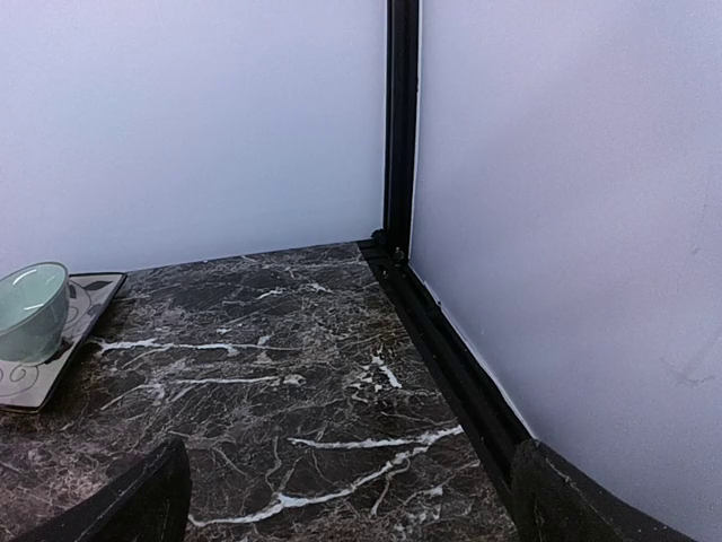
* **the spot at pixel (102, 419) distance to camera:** 24 centimeters.
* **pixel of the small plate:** (85, 298)
